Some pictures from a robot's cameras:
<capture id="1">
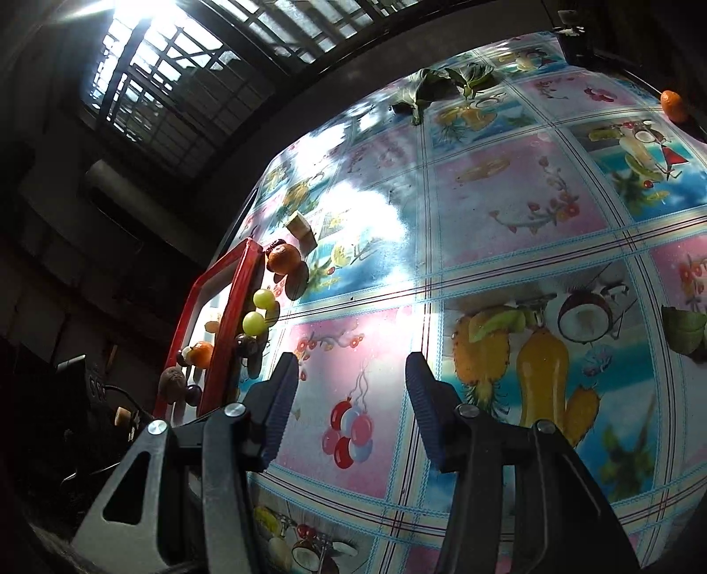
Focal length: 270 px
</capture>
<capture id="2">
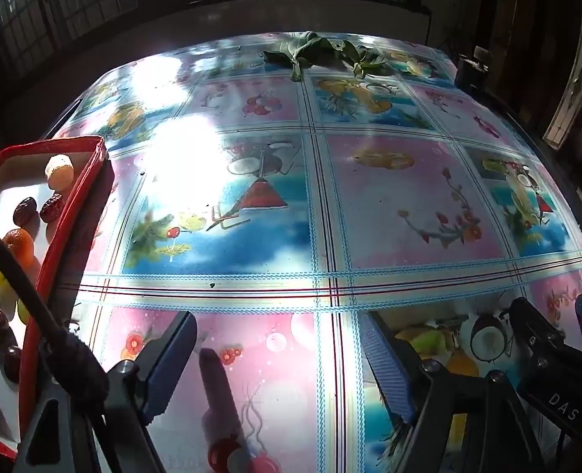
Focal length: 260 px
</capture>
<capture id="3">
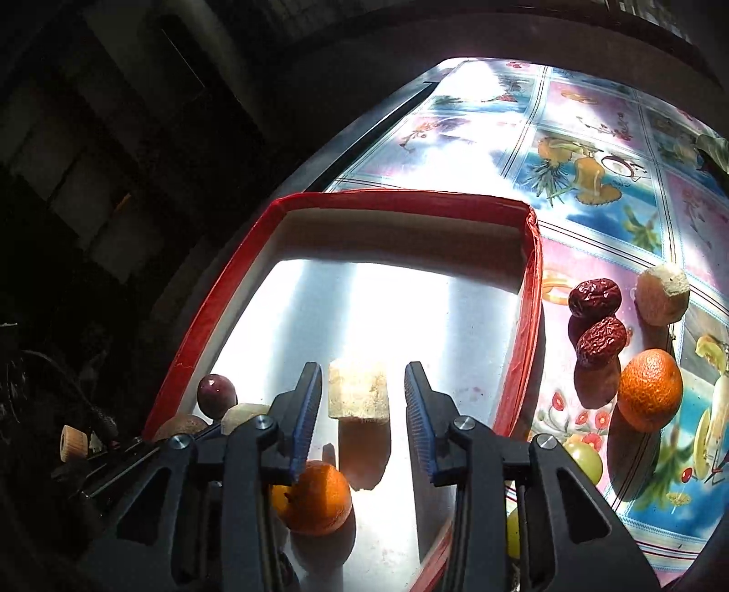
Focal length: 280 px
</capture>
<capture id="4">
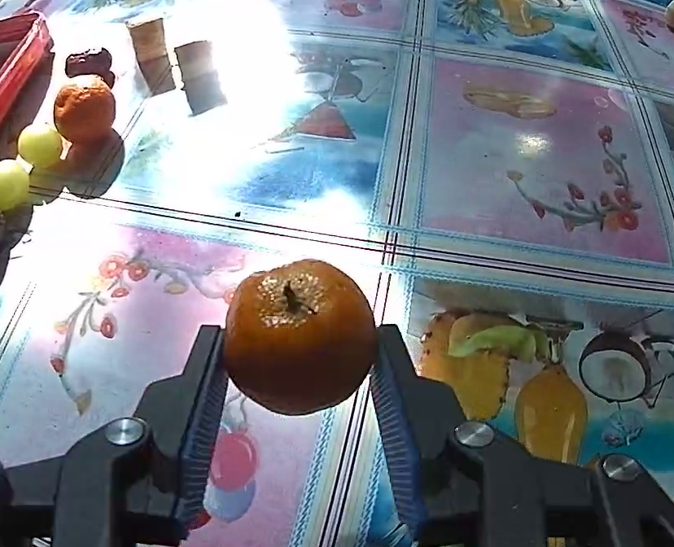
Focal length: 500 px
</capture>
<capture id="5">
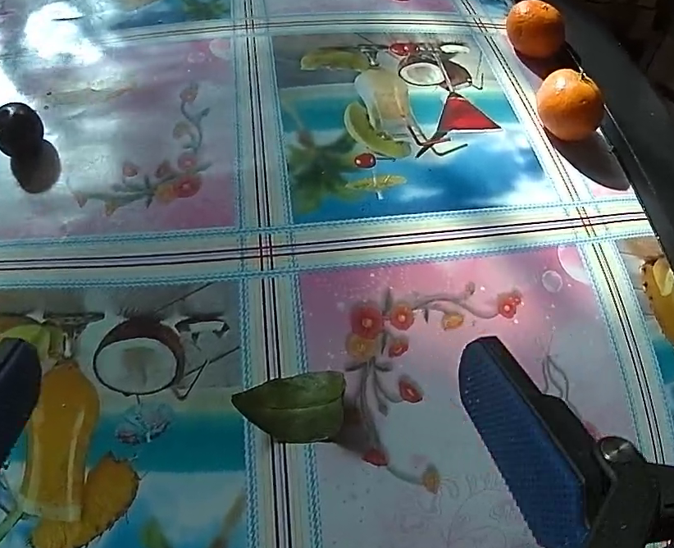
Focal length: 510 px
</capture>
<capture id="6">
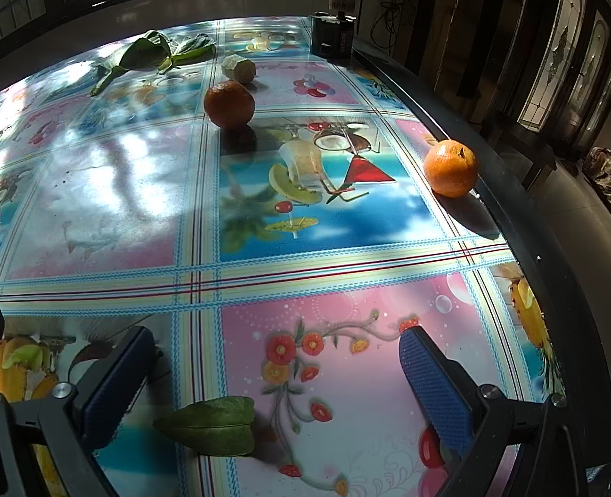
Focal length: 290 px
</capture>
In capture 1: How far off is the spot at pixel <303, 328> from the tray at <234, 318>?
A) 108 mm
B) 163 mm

A) 108 mm

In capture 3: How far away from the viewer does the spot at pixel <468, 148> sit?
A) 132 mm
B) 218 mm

B) 218 mm

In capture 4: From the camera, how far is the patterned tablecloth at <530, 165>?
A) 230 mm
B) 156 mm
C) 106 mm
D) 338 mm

A) 230 mm

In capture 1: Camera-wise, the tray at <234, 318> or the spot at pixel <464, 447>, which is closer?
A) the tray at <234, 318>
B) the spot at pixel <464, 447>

B) the spot at pixel <464, 447>

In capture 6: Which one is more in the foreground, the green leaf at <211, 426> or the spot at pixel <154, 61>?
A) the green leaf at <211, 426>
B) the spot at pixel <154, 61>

A) the green leaf at <211, 426>

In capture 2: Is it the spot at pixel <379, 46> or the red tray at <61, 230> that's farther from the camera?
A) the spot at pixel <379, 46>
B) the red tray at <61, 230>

A) the spot at pixel <379, 46>

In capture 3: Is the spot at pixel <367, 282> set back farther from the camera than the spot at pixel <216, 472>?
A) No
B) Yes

B) Yes

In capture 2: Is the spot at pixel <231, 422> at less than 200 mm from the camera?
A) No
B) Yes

B) Yes

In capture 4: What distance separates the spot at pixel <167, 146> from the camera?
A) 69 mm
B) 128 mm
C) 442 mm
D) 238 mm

D) 238 mm

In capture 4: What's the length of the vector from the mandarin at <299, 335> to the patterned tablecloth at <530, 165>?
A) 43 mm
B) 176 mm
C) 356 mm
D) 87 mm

B) 176 mm

